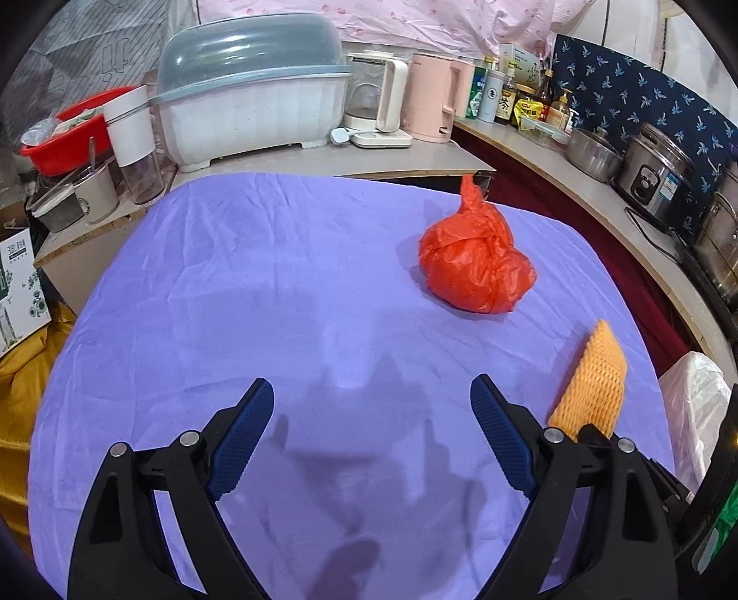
Of the lidded dish rack located at <249, 102> and the knotted red plastic bag located at <475, 263>, nearest the camera position is the knotted red plastic bag.
As the crow flies, the pink kettle located at <438, 97> to the knotted red plastic bag located at <475, 263> is 58.8 centimetres.
Of the white kettle located at <383, 106> and the spot at pixel <254, 208>, nearest the camera position is the spot at pixel <254, 208>.
Along the optical axis, the pink kettle located at <438, 97> is offset behind the spot at pixel <497, 355> by 34.1 centimetres.
The spot at pixel <298, 139> is at a depth of 50.0 centimetres.
The direct distance between the white kettle located at <383, 106> and the lidded dish rack located at <249, 102> works out to 27.8 centimetres.
The distance separating the spot at pixel <244, 390> and the spot at pixel <564, 148> is roughly 98.0 centimetres.
